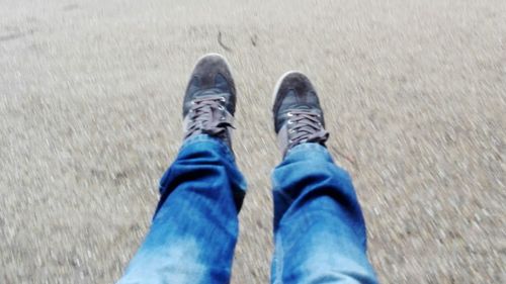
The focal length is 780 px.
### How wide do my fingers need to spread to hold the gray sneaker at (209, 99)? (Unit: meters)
0.10

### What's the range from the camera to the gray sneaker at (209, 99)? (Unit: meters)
1.53

